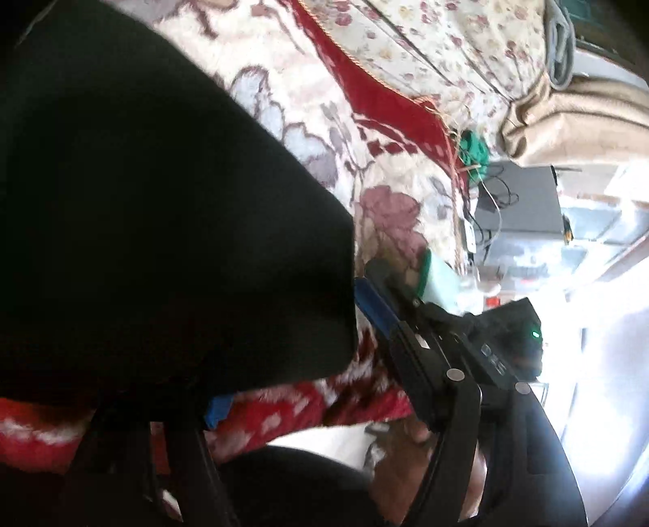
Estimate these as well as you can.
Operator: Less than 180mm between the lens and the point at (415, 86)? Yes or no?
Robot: No.
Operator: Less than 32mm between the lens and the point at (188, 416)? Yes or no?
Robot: No.
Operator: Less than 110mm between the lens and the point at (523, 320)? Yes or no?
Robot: No.
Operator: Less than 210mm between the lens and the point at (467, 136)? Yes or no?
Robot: No.
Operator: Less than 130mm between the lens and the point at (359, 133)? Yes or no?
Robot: No.
